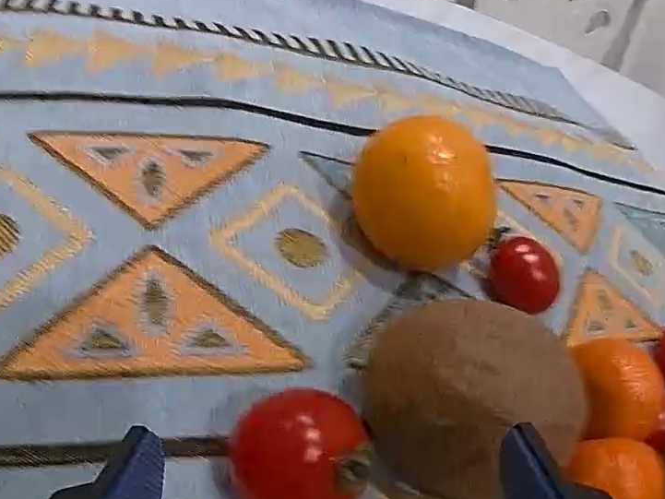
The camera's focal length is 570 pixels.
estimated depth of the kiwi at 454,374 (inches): 5.2
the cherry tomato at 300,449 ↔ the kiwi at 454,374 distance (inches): 1.6
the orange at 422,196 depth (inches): 7.0
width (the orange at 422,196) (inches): 1.9
